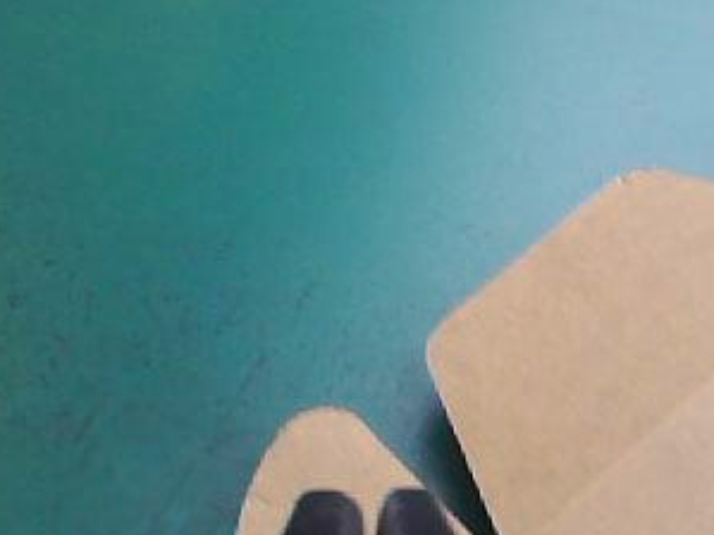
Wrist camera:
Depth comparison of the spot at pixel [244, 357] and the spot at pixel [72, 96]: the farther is the spot at pixel [72, 96].
